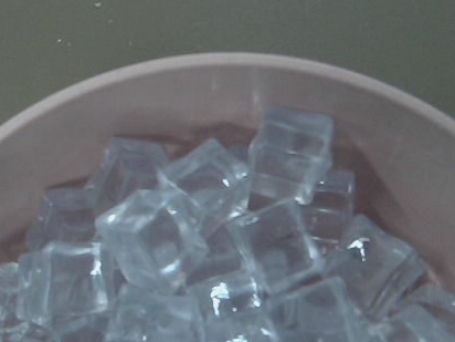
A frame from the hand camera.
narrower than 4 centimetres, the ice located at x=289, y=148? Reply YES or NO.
YES
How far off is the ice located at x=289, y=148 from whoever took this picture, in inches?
6.1 inches
